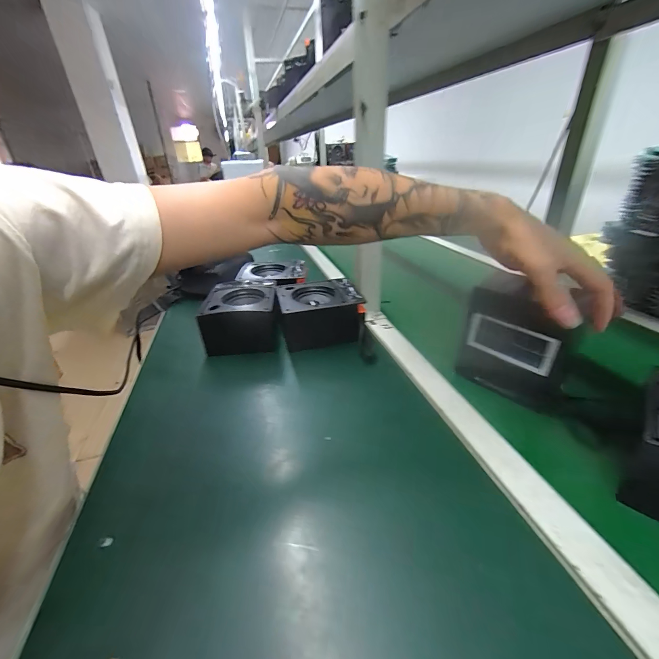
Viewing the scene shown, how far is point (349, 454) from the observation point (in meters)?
0.411

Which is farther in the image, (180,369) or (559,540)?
(180,369)

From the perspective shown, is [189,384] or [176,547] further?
[189,384]

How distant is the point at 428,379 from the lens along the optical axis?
1.539ft

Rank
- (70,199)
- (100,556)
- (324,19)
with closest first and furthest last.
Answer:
(70,199)
(100,556)
(324,19)

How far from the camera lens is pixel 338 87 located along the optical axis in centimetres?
119.3

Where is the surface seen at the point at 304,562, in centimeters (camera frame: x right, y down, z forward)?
(-2.9, 26.0, 36.3)

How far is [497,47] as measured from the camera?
0.653 meters

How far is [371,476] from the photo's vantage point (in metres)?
0.385

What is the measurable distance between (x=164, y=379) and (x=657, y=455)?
60.0 centimetres

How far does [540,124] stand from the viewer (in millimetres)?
859

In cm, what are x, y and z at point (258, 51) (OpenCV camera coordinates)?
(-39.7, -155.0, 165.9)

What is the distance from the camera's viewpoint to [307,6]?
1.247m

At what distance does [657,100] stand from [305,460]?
0.877 meters

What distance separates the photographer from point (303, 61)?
3.459 ft

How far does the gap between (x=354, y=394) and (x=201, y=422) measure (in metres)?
0.218

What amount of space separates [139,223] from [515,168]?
1.281 meters

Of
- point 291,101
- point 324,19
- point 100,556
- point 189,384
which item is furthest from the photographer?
point 291,101

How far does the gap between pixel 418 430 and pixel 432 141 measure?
3.791 ft

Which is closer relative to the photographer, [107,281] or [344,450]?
[107,281]

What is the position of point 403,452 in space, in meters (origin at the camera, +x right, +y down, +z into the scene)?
(0.087, 0.145, 0.383)

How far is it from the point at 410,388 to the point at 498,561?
0.655 feet

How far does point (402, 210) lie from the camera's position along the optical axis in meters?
0.326
